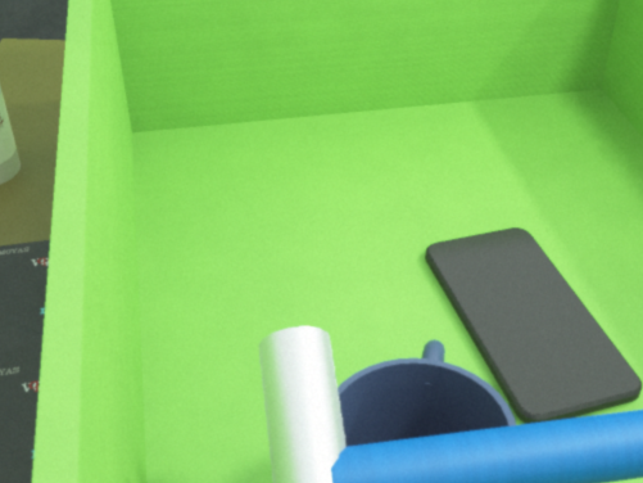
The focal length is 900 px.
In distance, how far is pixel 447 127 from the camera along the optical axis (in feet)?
2.241

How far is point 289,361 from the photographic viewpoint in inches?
12.67

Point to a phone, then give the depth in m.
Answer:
(531, 326), 0.500 m

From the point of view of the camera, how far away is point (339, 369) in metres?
0.488

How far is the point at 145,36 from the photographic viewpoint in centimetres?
63.4

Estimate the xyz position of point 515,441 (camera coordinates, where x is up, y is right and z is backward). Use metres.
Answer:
(-0.071, 0.069, -0.314)

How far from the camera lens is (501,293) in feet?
1.712

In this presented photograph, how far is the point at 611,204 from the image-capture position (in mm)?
603

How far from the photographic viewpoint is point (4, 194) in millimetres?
623

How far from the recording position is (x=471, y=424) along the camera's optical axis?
15.16 inches
